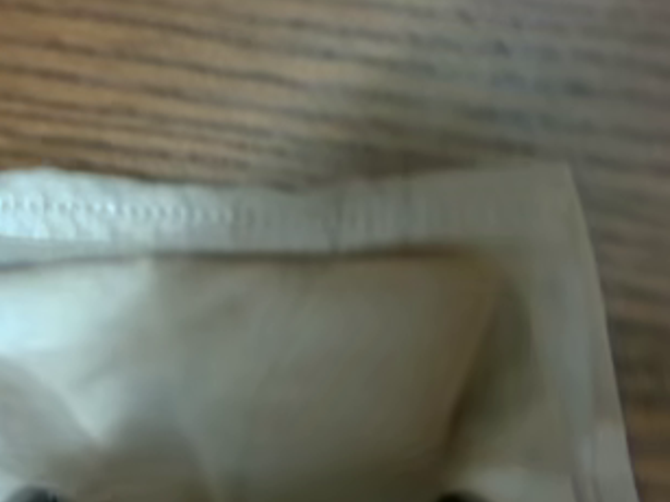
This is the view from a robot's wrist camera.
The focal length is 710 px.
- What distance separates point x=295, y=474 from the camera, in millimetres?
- It's roughly 123 millimetres from the lens.
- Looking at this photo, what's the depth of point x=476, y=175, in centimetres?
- The depth is 12.6 centimetres.
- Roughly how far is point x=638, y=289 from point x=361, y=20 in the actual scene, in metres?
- Estimated: 0.065 metres.
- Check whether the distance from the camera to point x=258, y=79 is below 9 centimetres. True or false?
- False
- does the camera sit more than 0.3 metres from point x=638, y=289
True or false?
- False
